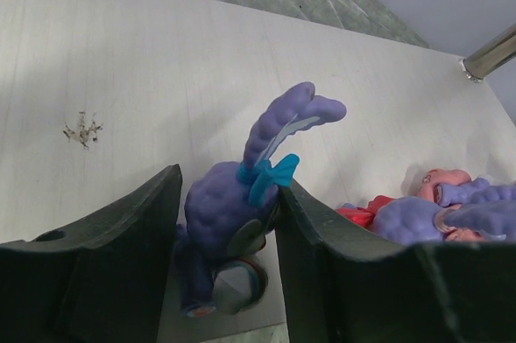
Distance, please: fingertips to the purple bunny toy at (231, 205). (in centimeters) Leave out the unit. 4.3
